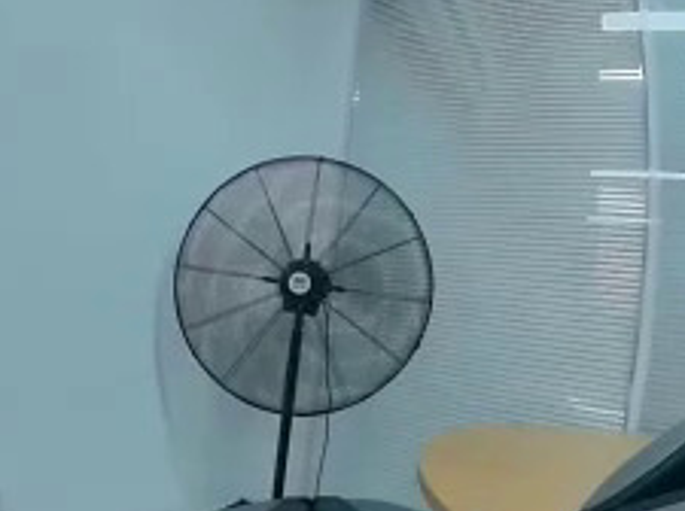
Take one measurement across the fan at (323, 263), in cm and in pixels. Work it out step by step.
True size ≈ 80.0 cm
Edges: (213, 379), (392, 192)
Size in pixels = √((392 − 213)² + (379 − 192)²) = 259 px
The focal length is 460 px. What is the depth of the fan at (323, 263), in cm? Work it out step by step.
Distance = focal length × true size ÷ size in pixels = 460 × 80.0 ÷ 259 = 142.1 cm
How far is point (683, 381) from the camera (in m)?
1.190
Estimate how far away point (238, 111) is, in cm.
173.6
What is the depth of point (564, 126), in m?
1.442
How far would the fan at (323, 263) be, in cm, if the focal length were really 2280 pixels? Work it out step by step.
Distance = focal length × true size ÷ size in pixels = 2280 × 80.0 ÷ 259 = 704.2 cm
